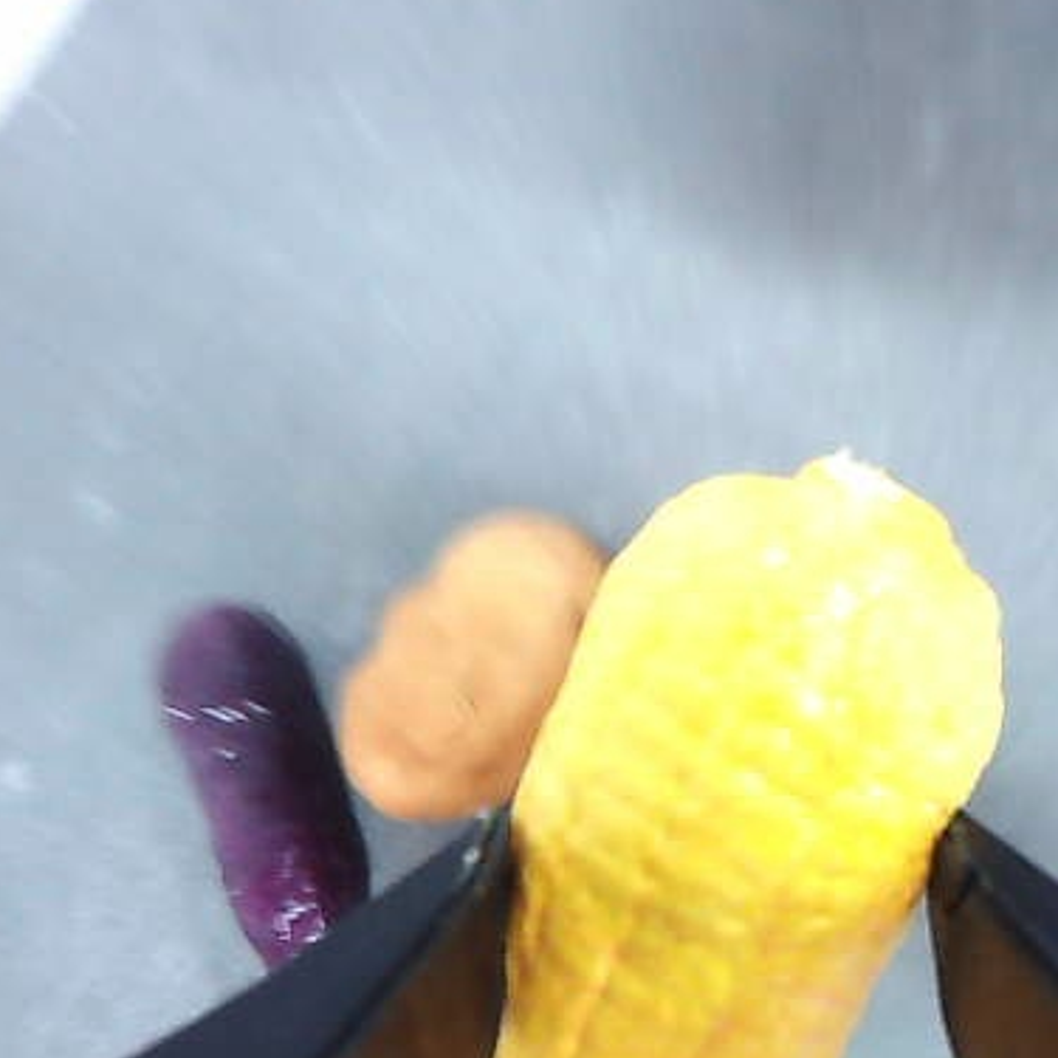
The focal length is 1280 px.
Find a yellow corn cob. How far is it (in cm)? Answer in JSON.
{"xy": [771, 720], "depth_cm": 10.6}
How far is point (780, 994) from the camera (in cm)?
9.2
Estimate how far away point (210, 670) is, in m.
0.40
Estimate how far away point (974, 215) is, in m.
0.39
